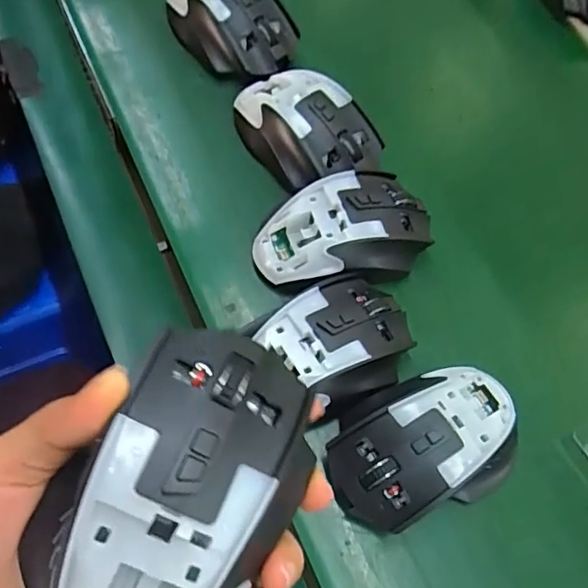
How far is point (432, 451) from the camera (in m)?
0.278
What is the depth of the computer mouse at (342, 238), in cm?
34.6
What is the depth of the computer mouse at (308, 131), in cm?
37.8
